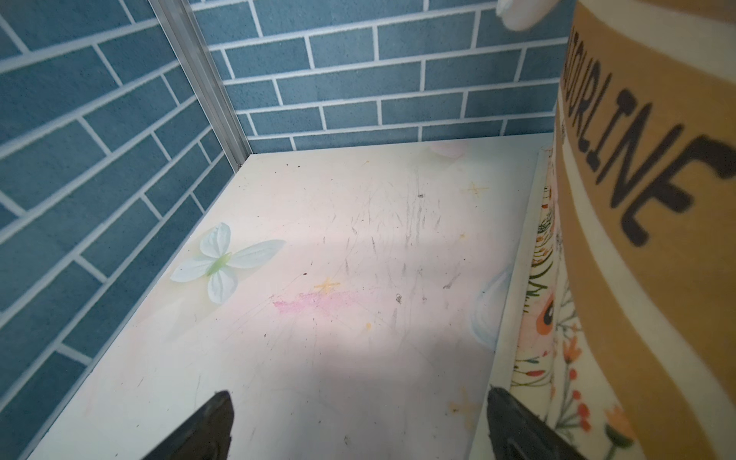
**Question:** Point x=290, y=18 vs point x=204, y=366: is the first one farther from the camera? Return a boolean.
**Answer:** true

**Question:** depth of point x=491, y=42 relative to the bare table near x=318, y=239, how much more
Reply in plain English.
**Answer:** The difference in camera distance, point x=491, y=42 minus the bare table near x=318, y=239, is 5.0 cm.

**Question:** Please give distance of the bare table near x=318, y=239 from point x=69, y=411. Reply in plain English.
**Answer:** Between the bare table near x=318, y=239 and point x=69, y=411, the distance is 22.4 cm.

